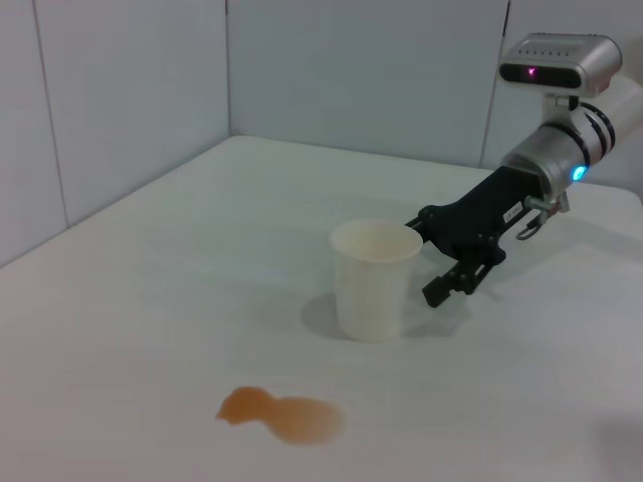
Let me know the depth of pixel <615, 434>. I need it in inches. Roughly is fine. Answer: Approx. 16in
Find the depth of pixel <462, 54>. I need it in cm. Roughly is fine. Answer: Approx. 83cm
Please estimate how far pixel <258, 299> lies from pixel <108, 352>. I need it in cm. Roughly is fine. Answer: Approx. 14cm
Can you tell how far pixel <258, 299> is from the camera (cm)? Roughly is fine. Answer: Approx. 54cm
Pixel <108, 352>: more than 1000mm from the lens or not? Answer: No
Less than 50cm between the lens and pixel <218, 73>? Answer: No
